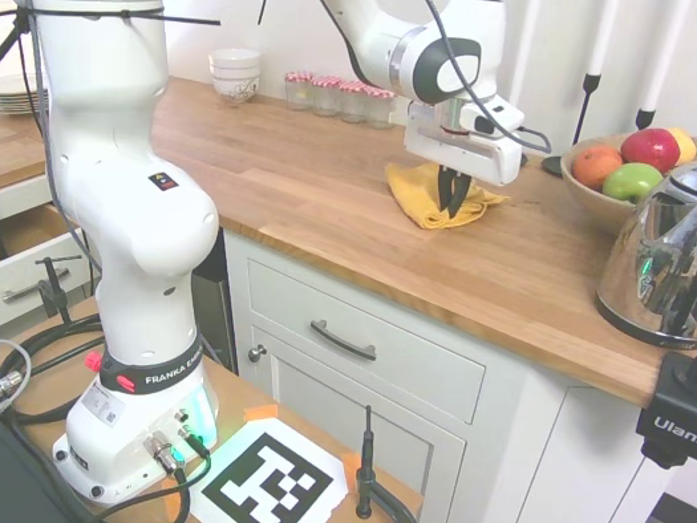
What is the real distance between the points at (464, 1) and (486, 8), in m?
0.030
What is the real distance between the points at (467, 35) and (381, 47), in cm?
11.3
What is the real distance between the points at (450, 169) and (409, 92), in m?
0.199
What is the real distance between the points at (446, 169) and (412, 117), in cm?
10.3
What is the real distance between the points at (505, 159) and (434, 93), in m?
0.156
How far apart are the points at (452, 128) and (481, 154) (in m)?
0.060
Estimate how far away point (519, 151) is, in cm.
76.5
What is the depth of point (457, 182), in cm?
84.9
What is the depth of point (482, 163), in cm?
78.8
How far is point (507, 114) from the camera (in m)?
0.749
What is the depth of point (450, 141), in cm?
82.1
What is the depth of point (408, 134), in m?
0.881
